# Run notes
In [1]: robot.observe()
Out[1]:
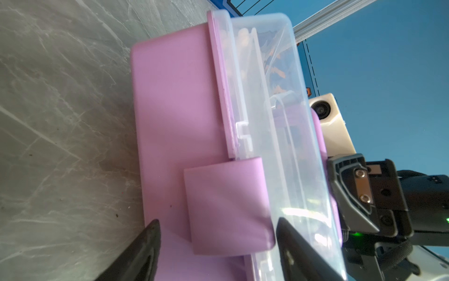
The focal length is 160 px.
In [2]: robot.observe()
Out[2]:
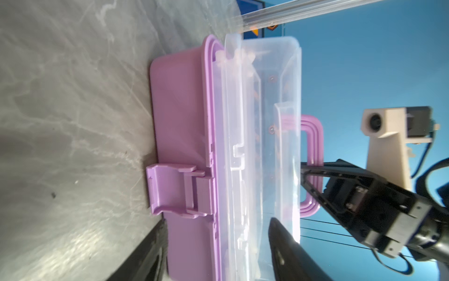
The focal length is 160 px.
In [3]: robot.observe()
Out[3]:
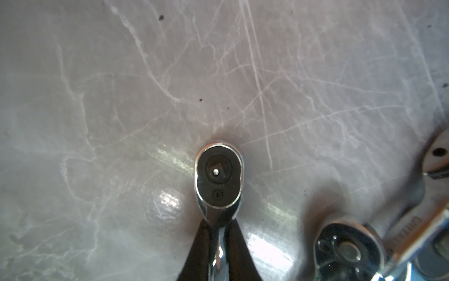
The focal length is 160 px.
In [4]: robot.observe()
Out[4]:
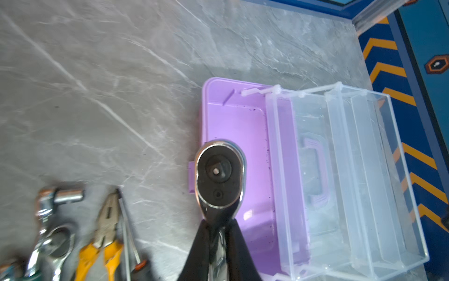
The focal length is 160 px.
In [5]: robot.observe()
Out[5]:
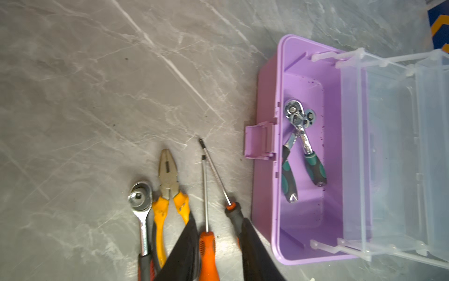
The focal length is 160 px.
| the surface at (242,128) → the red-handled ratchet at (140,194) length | 17cm |
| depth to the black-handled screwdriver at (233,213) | 22cm |
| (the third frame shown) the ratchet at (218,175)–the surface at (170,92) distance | 5cm |
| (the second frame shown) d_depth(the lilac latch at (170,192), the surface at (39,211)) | 7cm |
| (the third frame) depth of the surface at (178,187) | 10cm |
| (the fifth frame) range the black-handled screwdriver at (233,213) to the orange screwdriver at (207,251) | 5cm |
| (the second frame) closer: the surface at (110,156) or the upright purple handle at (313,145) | the surface at (110,156) |
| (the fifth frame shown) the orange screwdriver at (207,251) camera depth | 21cm |
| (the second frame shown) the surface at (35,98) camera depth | 9cm |
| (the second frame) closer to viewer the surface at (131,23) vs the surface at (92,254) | the surface at (92,254) |
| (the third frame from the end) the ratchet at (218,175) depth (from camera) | 8cm |
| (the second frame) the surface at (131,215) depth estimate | 14cm |
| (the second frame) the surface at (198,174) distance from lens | 14cm |
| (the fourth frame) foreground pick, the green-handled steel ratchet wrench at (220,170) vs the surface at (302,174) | the green-handled steel ratchet wrench at (220,170) |
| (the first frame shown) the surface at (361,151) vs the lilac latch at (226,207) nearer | the lilac latch at (226,207) |
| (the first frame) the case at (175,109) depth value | 11cm |
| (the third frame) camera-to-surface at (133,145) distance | 10cm |
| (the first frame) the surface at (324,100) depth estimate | 19cm |
